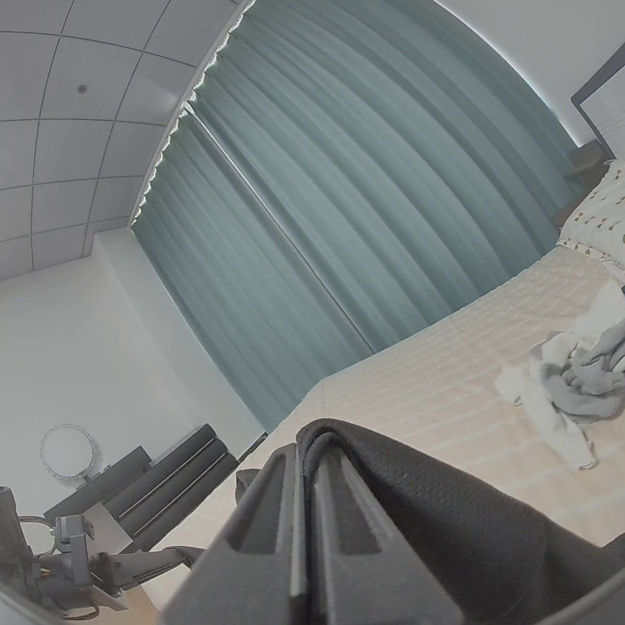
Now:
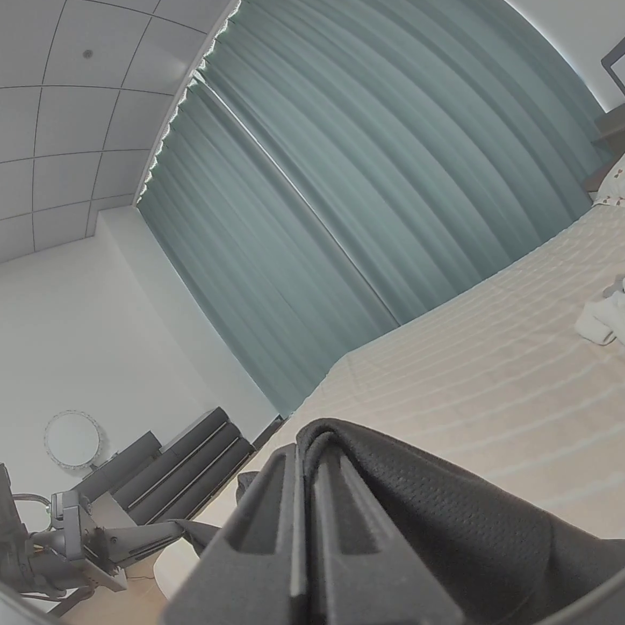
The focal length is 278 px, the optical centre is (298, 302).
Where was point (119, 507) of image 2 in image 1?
[112, 519]
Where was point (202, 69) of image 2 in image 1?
[192, 101]
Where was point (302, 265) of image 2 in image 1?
[284, 293]
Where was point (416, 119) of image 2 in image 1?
[389, 158]
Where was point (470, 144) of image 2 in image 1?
[440, 182]
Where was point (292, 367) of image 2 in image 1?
[277, 388]
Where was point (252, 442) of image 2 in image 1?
[238, 457]
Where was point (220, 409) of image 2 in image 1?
[207, 426]
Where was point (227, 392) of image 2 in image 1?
[215, 409]
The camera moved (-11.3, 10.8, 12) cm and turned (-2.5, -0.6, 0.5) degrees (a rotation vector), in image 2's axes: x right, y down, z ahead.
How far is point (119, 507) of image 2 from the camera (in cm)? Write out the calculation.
Same point in image 1: (112, 519)
Lens distortion: too large to triangulate
Estimated depth ~ 150.9 cm
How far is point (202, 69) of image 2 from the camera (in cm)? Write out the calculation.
Same point in image 1: (192, 101)
Lens distortion: too large to triangulate
Estimated depth ~ 180.7 cm
